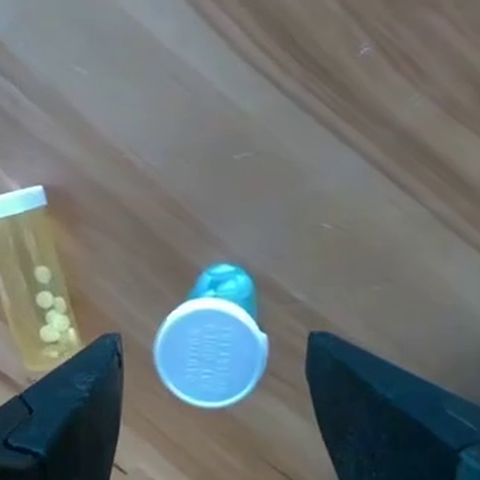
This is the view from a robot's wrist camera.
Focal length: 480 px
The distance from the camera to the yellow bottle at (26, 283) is 18.4 cm.
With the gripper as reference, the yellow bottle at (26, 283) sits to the left.
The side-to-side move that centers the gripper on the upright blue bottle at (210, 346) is 0.3 cm left.
